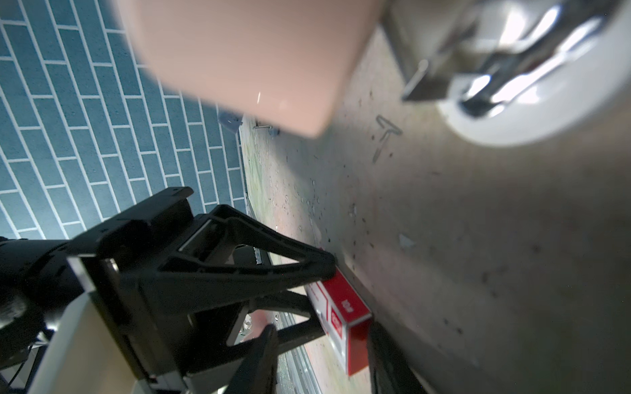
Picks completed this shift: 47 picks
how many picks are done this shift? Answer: 47 picks are done this shift.
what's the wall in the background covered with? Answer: Blue-grey tiles with pale grout lines
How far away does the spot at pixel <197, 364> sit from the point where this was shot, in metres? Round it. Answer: 0.11
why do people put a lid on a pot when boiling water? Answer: A lid traps heat and steam, so the water boils sooner.
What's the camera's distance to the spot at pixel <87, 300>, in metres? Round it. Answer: 0.08
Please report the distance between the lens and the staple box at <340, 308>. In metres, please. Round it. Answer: 0.10
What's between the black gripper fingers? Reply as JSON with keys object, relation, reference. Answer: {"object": "small red and white box", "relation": "between", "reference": "black gripper fingers"}
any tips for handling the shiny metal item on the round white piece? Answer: Grip gently, avoid scratching it
